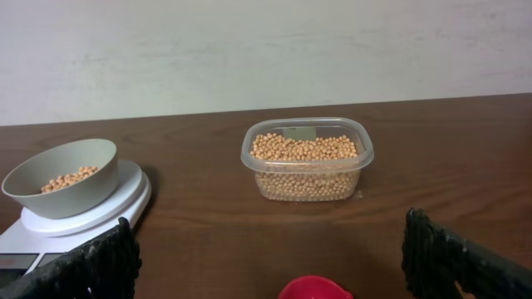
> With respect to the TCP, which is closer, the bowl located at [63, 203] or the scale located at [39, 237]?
bowl
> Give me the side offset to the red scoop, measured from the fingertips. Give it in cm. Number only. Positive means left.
-3.8
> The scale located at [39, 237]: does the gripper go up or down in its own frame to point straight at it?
down
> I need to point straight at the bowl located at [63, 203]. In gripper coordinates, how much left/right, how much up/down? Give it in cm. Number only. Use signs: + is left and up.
21.5, -10.2
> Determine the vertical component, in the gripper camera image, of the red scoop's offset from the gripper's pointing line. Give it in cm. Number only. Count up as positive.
-12.2
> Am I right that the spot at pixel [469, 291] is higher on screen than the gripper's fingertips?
no
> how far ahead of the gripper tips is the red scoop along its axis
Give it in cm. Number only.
8.0
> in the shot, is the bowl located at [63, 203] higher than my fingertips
yes
